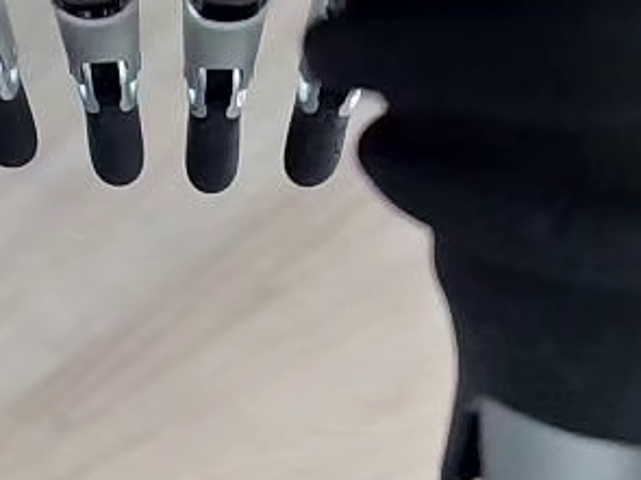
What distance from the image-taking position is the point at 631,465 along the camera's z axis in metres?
0.06

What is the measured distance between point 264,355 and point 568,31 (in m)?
0.42

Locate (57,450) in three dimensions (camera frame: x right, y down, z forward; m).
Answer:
(-0.230, 0.186, 0.541)

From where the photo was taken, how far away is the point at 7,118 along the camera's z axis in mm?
132

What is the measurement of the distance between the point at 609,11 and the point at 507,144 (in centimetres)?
1.1

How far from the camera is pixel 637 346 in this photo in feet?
0.18

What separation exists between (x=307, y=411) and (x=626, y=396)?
18.61 inches

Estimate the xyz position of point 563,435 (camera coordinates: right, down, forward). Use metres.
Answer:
(0.020, 0.017, 0.060)

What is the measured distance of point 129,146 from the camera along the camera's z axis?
0.16 m

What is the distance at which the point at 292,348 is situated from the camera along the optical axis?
45.6cm

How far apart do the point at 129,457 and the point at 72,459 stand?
5.3 centimetres

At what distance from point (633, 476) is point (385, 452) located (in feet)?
1.73

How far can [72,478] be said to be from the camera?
0.58 metres

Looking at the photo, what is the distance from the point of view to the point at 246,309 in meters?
0.42

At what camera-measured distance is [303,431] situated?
0.53 metres

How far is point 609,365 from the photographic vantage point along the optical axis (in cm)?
5.6

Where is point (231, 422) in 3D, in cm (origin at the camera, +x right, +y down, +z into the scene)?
(-7.1, 14.7, 52.0)
